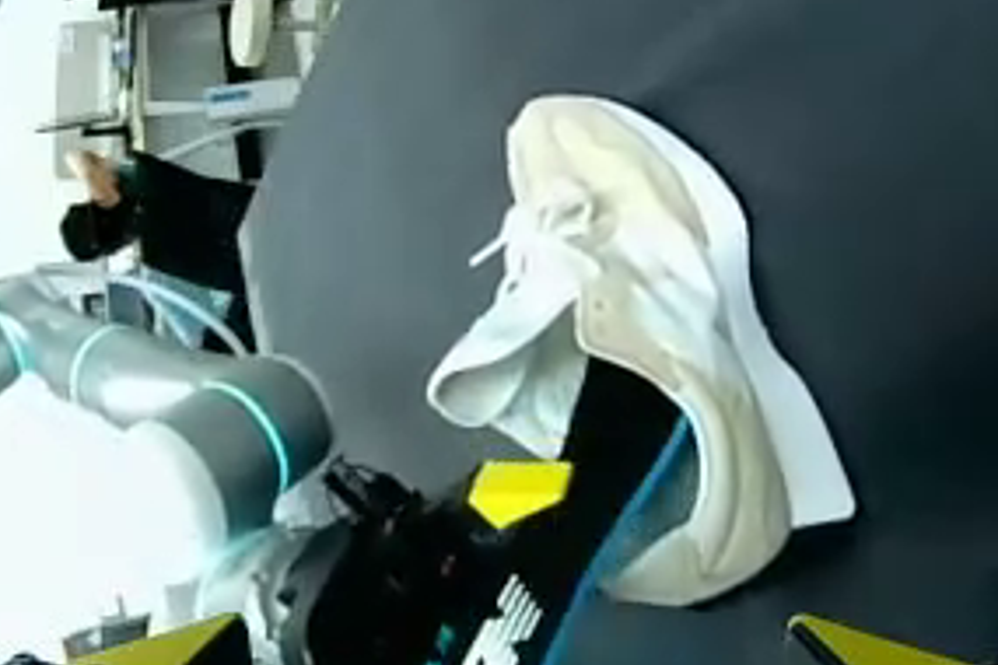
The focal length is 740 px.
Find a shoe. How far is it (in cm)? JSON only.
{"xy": [621, 243], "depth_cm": 33.2}
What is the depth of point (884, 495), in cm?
30.8
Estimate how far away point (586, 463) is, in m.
0.305
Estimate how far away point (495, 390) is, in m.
0.338
